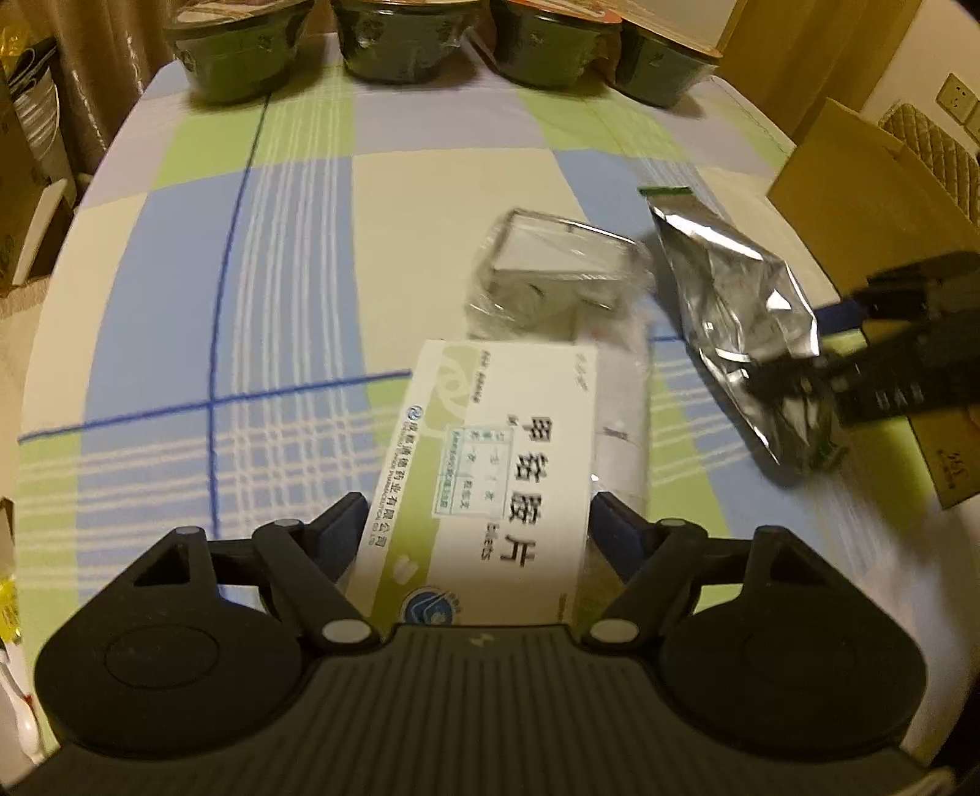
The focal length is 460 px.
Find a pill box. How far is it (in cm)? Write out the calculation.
Pixel: (490, 483)
Edge pixels: (378, 481), (591, 492)
Span in the image = sqrt((591 - 378)**2 + (492 - 481)**2) = 213 px
Physical span ~ 6.7 cm
Distance from the camera = focal length * physical span / span in the image = 460 * 6.7 / 213 = 14.5 cm
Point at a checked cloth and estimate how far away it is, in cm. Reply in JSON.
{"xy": [294, 258], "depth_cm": 22.0}
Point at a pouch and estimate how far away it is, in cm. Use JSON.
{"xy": [742, 312], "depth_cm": 19.9}
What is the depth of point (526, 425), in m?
0.148
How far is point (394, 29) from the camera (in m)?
0.261
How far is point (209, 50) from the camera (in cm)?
22.0
